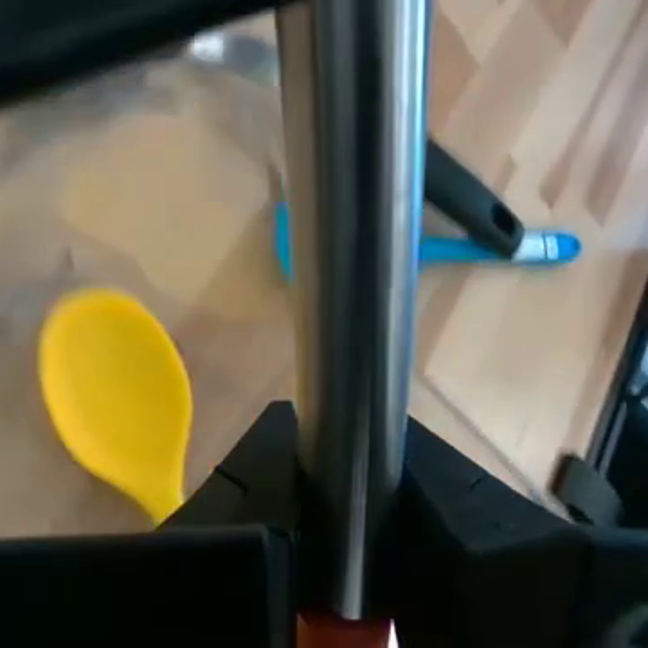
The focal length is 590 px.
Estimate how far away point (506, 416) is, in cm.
29.6
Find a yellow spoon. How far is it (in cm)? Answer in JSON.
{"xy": [119, 396], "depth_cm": 18.1}
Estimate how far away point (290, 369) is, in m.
0.232
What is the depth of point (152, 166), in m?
0.211
